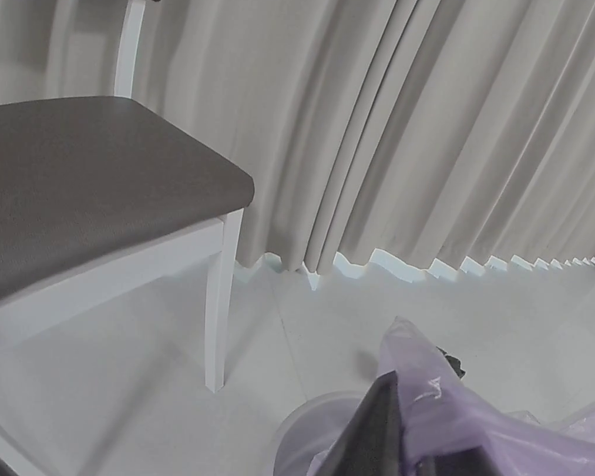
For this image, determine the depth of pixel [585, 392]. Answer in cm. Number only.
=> 65.8
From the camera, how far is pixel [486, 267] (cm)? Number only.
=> 124.2
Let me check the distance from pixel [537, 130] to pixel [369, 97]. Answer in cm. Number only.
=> 76.3
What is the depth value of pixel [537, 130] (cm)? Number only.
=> 85.1
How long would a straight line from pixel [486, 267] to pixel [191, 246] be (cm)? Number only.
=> 134.5
